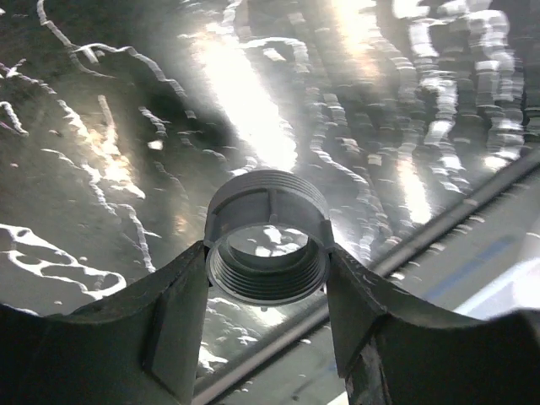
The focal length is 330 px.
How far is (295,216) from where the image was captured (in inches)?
4.88

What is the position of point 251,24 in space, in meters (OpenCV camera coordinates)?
(-0.012, -0.104, 0.186)

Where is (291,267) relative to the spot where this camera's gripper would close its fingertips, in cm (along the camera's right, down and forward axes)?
(1.1, 0.9, 0.4)

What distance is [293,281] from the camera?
5.81 inches

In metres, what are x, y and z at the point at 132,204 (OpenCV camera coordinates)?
(-0.090, -0.001, 0.211)

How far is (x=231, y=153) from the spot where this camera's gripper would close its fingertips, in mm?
89

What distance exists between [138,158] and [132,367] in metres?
0.158

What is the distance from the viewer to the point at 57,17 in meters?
0.158

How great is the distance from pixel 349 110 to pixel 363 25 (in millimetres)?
53

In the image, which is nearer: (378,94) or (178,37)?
(178,37)

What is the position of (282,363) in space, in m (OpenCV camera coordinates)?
(0.011, 0.159, 0.330)

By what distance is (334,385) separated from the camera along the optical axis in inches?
14.77

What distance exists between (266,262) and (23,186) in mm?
147

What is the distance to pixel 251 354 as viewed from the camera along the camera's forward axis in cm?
31.5

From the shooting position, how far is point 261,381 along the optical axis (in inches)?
13.08

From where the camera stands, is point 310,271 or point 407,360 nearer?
point 407,360

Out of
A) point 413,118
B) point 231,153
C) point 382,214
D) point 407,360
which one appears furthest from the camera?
point 382,214

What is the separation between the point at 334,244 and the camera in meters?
0.134

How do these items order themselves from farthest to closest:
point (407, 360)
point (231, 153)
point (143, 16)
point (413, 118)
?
point (413, 118) > point (231, 153) > point (143, 16) > point (407, 360)

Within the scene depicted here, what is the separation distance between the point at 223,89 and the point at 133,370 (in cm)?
16.8

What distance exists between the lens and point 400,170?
0.269m

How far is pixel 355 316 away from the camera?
95 millimetres

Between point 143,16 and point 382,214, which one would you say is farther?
point 382,214

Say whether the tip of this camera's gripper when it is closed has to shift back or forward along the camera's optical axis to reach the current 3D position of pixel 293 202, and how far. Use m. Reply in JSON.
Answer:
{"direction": "back", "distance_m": 0.020}

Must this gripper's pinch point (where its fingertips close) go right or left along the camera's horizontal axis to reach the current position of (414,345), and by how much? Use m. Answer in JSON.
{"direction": "right", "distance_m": 0.027}

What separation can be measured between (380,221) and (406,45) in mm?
139

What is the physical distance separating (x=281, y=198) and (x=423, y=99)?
0.586ft
